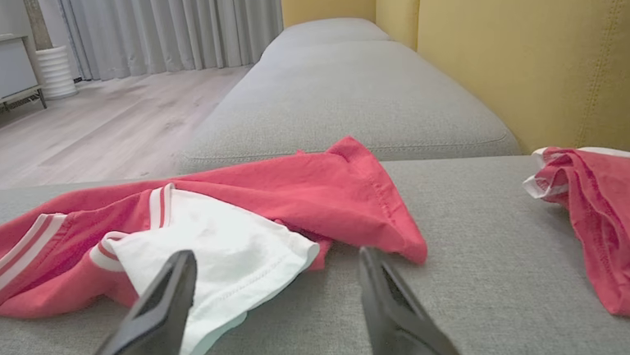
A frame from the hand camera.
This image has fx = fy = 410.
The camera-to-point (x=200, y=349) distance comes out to 17 centimetres.
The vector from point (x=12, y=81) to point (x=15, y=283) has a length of 289 centimetres.
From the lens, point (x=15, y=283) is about 23 centimetres away.
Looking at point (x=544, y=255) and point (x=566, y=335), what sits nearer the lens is point (x=566, y=335).
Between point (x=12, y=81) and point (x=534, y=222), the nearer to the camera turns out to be point (x=534, y=222).
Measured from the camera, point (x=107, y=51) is 362 centimetres away.
